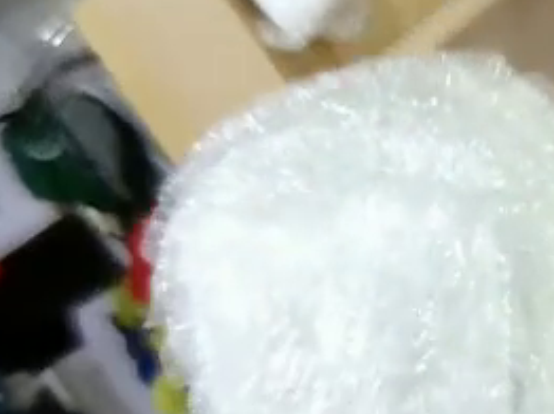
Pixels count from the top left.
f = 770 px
Q: What's the camera depth reading for the spot at [292, 5] (m)?
A: 0.52m
Q: Depth of the spot at [5, 229] minus depth of the spot at [151, 201] (m)?
A: 0.60m
Q: What's the range from the camera to the spot at [123, 364] (m)?
A: 2.32m
Q: At what distance from the camera does the spot at [462, 358] appear (m)?
A: 0.10m
Q: Please determine how far apart the spot at [151, 201] and the spot at [5, 229] are. In m, please.
A: 0.84m
Q: What's the straight distance from the spot at [413, 233] over to the spot at [123, 364] (m)?
A: 2.33m
Q: Which of the spot at [87, 144] and the spot at [413, 233] is at the front, depth-wise?
A: the spot at [413, 233]
